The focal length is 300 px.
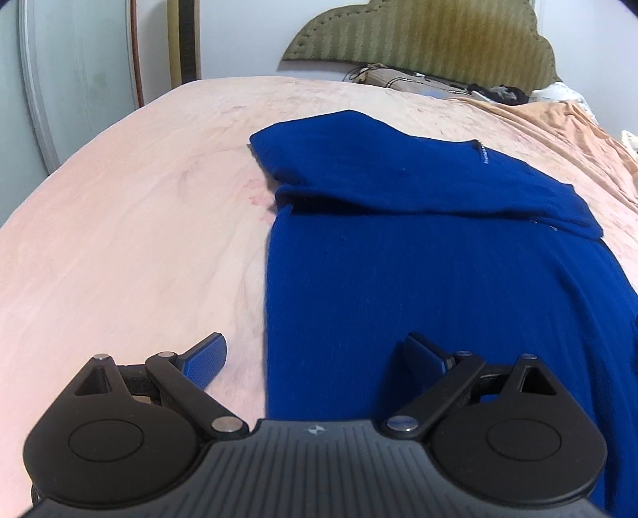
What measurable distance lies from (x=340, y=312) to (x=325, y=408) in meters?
0.055

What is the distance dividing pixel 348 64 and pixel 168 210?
1430mm

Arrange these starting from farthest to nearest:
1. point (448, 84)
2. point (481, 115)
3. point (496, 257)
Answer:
1. point (448, 84)
2. point (481, 115)
3. point (496, 257)

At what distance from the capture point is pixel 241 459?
0.048 metres

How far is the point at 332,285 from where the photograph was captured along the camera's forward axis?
177 mm

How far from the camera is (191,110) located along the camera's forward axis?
15.96 inches

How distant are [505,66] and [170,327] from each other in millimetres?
2087

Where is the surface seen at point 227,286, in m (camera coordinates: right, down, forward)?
(-0.052, 0.013, 0.169)

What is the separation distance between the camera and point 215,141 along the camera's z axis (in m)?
0.317

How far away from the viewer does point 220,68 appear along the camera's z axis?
1157mm

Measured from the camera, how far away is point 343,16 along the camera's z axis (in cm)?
103.2

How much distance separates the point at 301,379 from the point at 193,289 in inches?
3.24

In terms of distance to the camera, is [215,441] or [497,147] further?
[497,147]

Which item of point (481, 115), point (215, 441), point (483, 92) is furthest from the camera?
point (483, 92)

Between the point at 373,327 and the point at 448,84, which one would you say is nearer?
the point at 373,327

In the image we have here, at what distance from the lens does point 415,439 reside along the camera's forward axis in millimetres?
55

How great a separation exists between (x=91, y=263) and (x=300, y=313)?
0.158 meters

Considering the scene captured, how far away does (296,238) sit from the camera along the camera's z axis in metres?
0.203

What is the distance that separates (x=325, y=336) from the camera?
15.2cm

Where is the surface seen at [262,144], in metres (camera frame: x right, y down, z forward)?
(-0.054, -0.123, 0.283)

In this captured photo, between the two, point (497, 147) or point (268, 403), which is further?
point (497, 147)

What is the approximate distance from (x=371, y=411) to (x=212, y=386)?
0.076m

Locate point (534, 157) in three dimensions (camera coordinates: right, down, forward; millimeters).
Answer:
(412, -202, 424)
